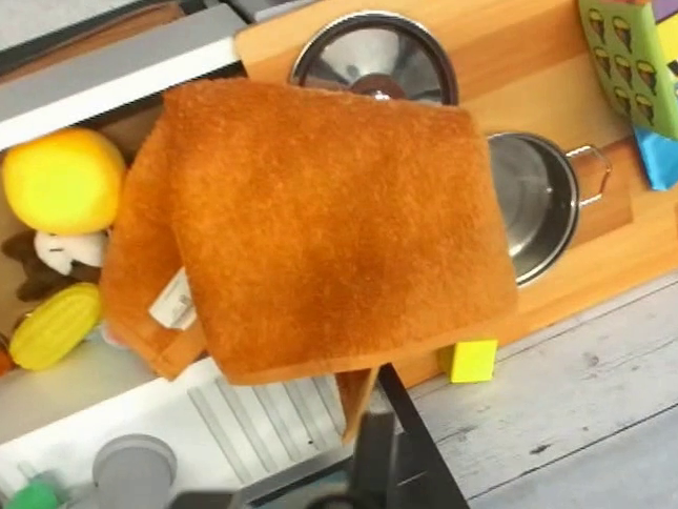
| the orange cloth at pixel <337, 230> span across (inches) | 5.9 |
| the orange cloth at pixel <337, 230> overall length (inches) | 8.9 |
| true distance the orange cloth at pixel <337, 230> to the yellow ball at pixel <64, 181> (inches) | 6.4 |
